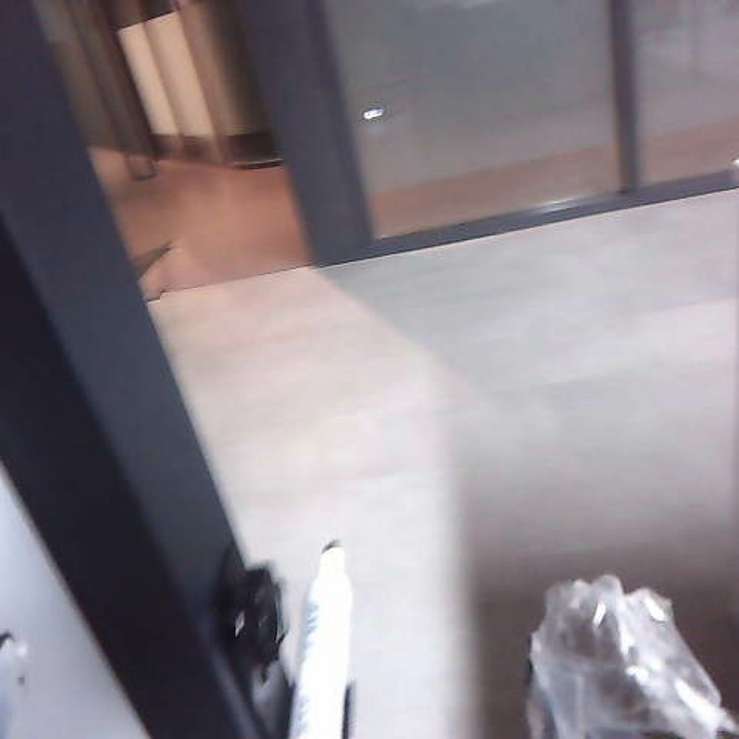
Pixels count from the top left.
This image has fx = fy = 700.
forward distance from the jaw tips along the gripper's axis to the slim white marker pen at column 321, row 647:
8.0 centimetres
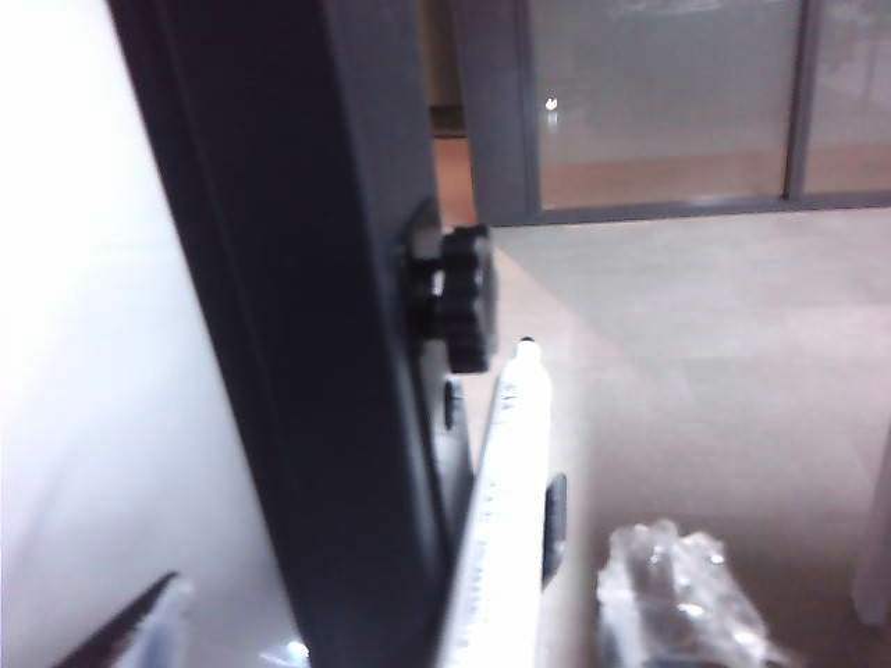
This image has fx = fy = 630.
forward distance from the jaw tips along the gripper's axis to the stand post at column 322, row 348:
1.2 centimetres
